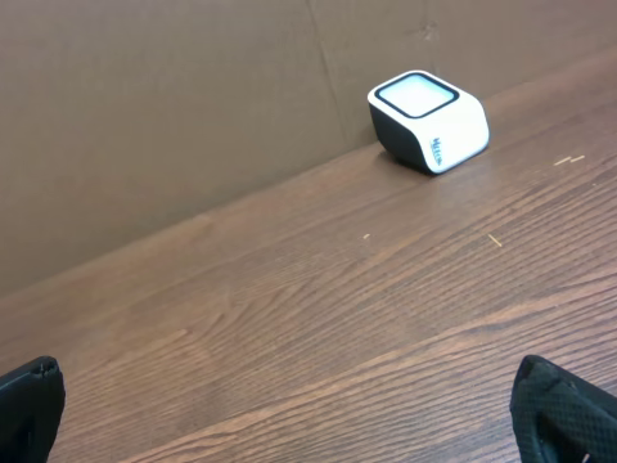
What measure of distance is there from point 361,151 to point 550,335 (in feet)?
1.31

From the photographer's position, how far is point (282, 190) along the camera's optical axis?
23.52 inches

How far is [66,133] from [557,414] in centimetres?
64.4

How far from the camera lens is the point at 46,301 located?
0.55 m

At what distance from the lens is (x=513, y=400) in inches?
3.26

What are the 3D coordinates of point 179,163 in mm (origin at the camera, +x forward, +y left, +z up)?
(608, 193, 100)

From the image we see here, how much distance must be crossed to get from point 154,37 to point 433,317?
1.564 ft

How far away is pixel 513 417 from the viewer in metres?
0.08

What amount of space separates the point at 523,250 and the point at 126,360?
1.207 feet

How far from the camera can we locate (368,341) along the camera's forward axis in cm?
32.0

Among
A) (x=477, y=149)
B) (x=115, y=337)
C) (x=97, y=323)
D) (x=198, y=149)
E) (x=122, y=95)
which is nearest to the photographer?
(x=115, y=337)

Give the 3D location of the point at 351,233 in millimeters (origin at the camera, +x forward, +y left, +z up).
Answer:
(451, -45, -2)

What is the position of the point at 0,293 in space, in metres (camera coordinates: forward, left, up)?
(0.664, 0.522, -0.106)

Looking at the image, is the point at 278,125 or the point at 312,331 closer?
the point at 312,331

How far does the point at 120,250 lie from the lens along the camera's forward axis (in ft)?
2.02

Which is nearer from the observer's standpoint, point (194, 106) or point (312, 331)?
point (312, 331)

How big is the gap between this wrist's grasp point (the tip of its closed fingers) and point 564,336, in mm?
249

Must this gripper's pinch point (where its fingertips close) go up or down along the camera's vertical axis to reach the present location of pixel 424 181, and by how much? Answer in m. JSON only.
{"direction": "up", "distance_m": 0.091}

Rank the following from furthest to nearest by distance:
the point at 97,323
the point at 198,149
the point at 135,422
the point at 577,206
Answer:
the point at 198,149 > the point at 97,323 > the point at 577,206 > the point at 135,422

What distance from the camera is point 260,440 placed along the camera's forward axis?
0.28m

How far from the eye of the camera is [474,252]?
36.5 cm

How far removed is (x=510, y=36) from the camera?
61.0 cm

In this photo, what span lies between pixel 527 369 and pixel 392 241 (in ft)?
1.09

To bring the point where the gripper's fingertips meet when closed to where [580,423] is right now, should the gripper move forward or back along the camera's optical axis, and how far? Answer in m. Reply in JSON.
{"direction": "back", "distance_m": 0.028}

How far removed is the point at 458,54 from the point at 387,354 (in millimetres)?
480

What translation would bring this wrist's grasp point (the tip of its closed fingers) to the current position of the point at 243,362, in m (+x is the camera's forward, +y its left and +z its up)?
(0.247, 0.046, -0.074)

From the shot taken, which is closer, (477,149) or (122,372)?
(122,372)
